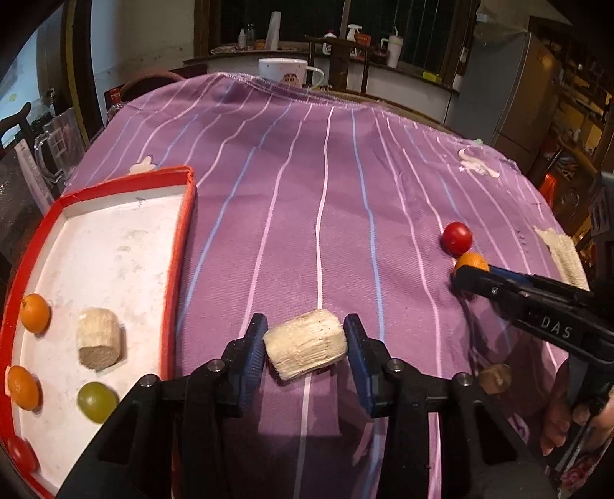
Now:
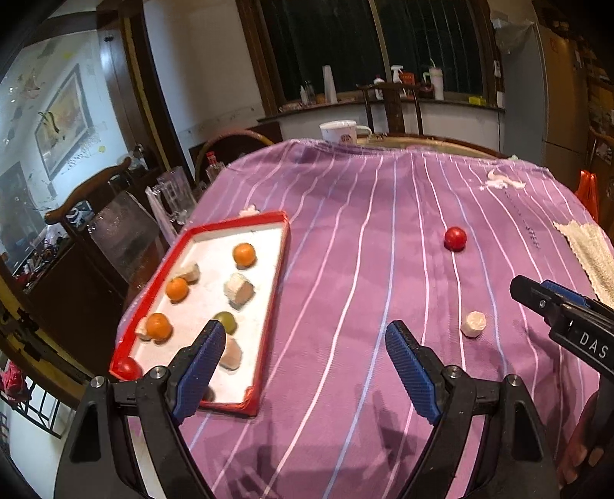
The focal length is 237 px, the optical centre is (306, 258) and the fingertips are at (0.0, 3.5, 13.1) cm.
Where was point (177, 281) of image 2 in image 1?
[32, 304]
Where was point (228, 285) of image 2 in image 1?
[83, 331]
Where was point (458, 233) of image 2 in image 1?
[463, 231]
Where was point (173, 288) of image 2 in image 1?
[29, 316]
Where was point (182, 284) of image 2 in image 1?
[39, 309]
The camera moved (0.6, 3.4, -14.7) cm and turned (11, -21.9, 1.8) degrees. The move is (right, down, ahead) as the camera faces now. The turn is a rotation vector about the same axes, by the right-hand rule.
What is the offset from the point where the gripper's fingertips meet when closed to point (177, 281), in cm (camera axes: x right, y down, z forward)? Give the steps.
Match in image 1: (32, 304)
Lens distortion: too large to triangulate
Depth: about 30.2 cm
Right of the camera: about -18.4 cm
Down from the camera: about 3.3 cm
Offset = (right, down, depth) - fingertips = (-18.4, 3.3, 30.2) - (0.0, 3.5, 13.1) = (-18.4, -0.2, 17.1) cm
If I closed now, would that point be between the fingertips? no
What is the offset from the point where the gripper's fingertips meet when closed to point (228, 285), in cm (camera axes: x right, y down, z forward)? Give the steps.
Match in image 1: (83, 331)
Lens distortion: too large to triangulate
Depth: about 26.7 cm
Right of the camera: about -9.2 cm
Down from the camera: about 3.1 cm
Offset = (right, down, depth) - fingertips = (-9.2, 3.1, 26.7) - (0.0, 3.5, 13.1) = (-9.2, -0.4, 13.6) cm
If I closed now, would that point be between the fingertips? no
